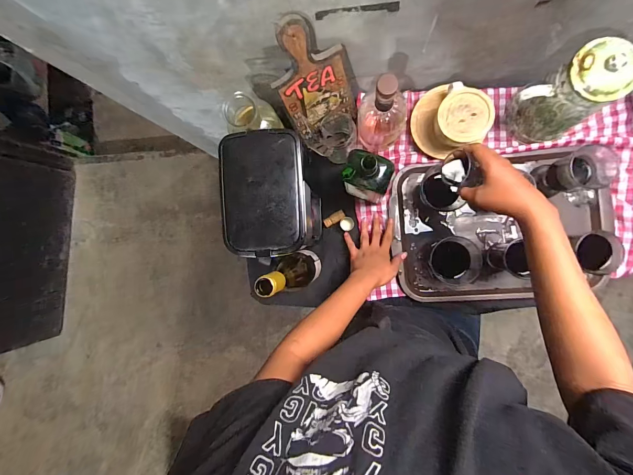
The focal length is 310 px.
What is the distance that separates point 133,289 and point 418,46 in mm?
1599

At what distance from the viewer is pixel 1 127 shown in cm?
174.8

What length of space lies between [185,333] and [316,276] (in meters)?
1.102

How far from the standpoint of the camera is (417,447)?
0.793 ft

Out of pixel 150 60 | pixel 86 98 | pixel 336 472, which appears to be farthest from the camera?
pixel 86 98

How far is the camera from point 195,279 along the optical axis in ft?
4.929

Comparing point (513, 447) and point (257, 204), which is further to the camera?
point (257, 204)

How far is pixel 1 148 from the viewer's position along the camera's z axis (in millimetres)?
1461

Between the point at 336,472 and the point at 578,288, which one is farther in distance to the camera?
the point at 578,288

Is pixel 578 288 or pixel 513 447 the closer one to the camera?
pixel 513 447

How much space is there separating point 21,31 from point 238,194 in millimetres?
418

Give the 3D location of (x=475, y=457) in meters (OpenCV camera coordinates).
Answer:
(0.118, 0.163, 0.233)

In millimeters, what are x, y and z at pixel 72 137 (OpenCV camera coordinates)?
(-1570, -643, 2018)

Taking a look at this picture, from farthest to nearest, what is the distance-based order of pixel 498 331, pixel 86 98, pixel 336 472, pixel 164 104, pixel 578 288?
pixel 86 98 → pixel 498 331 → pixel 164 104 → pixel 578 288 → pixel 336 472

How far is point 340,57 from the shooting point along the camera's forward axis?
1.833 ft

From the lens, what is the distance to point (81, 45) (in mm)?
552

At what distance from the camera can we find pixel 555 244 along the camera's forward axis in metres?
0.402

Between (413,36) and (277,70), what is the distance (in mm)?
259

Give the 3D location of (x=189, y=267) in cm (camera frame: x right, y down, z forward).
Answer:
(-61.3, 14.6, 152.0)

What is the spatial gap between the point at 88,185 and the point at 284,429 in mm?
1846

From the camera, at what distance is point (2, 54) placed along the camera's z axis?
5.413 ft

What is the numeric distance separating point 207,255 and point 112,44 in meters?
1.031

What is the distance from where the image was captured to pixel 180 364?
1542mm
